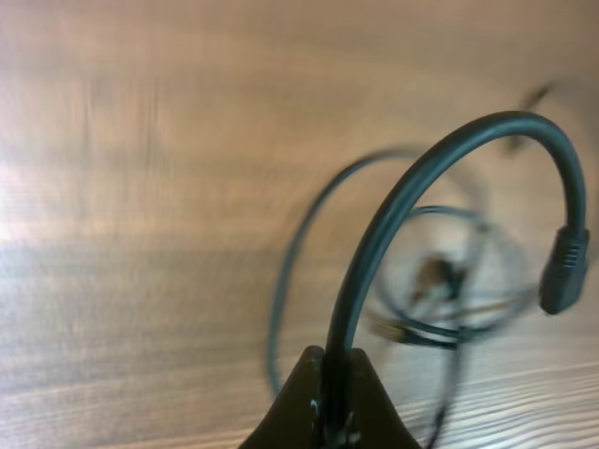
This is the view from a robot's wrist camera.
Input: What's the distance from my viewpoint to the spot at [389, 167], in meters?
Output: About 0.325 m.
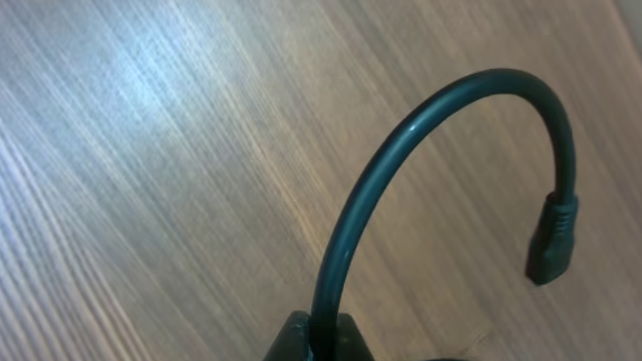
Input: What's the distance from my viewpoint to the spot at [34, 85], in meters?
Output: About 0.265 m.
